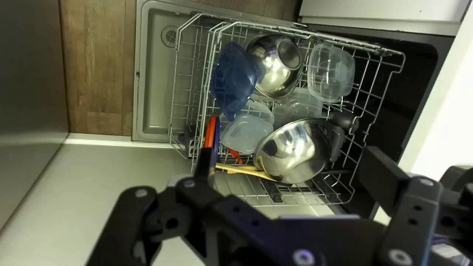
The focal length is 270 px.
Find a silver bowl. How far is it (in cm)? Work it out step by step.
Pixel: (273, 49)
Opposite edges: (269, 35), (284, 97)
Span in pixels = √((284 − 269)² + (97 − 35)²) = 64 px
True span ≈ 17.8 cm
Depth = focal length × true span / span in pixels = 270 × 17.8 / 64 = 75.1 cm
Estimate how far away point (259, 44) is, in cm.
75.9
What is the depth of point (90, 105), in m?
1.24
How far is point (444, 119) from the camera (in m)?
0.60
